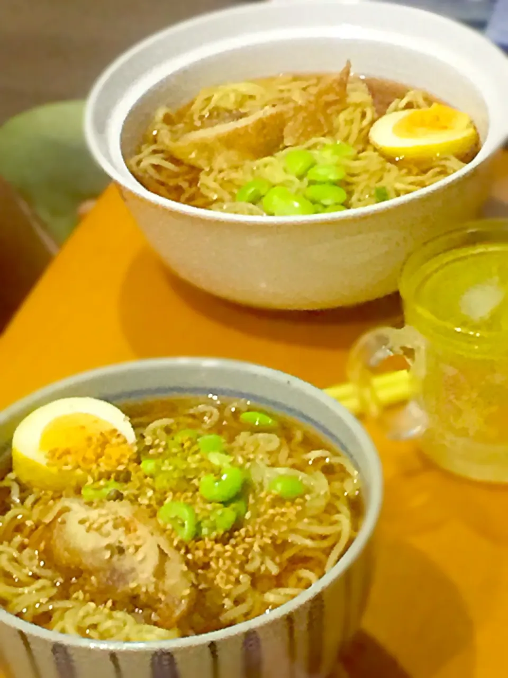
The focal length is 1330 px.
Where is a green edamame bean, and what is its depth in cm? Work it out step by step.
Position in the image: (286, 203)
Opposite edges: (263, 198), (314, 208)
Apparent span = sqrt((314 - 263)^2 + (208 - 198)^2) = 52 px
Real span: about 2.5 cm
Depth = focal length * real span / apparent span = 1330 * 2.5 / 52 = 63.9 cm
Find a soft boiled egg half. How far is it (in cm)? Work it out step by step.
Position in the image: (69, 442)
Opposite edges: (12, 462), (128, 420)
Apparent span = sqrt((128 - 12)^2 + (462 - 420)^2) = 123 px
Real span: about 4.8 cm
Depth = focal length * real span / apparent span = 1330 * 4.8 / 123 = 51.9 cm
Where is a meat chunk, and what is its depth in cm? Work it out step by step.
Position in the image: (122, 556)
Opposite edges: (61, 515), (188, 602)
Apparent span = sqrt((188 - 61)^2 + (602 - 515)^2) = 154 px
Real span: about 5.5 cm
Depth = focal length * real span / apparent span = 1330 * 5.5 / 154 = 47.5 cm
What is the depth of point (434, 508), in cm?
57.2
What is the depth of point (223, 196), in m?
0.673
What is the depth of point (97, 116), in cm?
69.0
